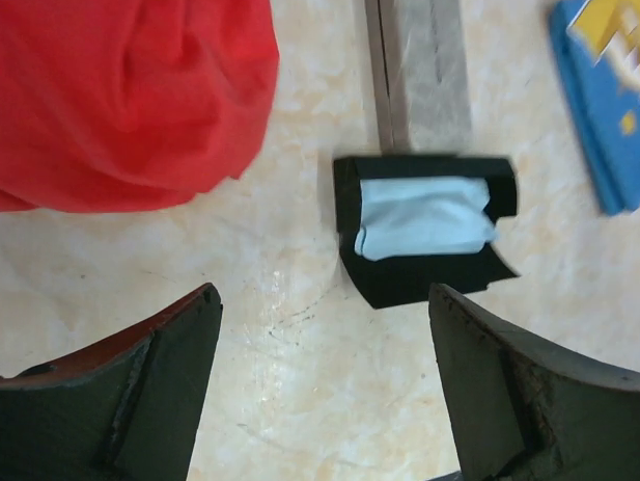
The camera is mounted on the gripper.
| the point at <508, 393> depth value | 8.3 centimeters |
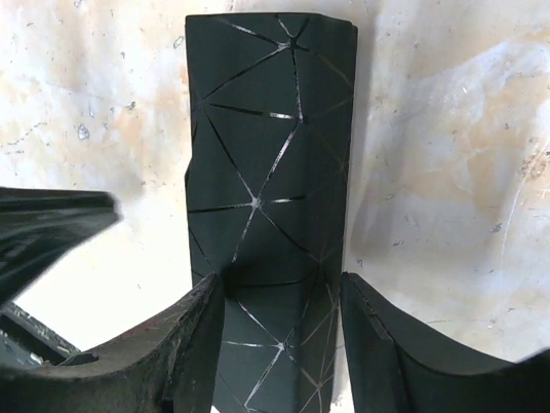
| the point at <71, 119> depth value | 22.5 centimeters |
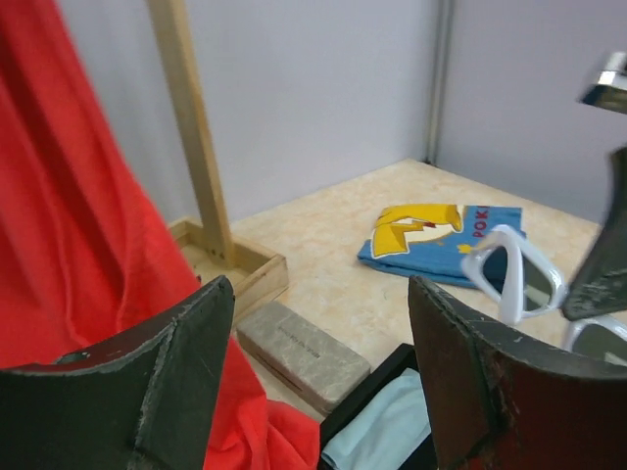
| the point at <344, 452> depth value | 35.2 centimeters |
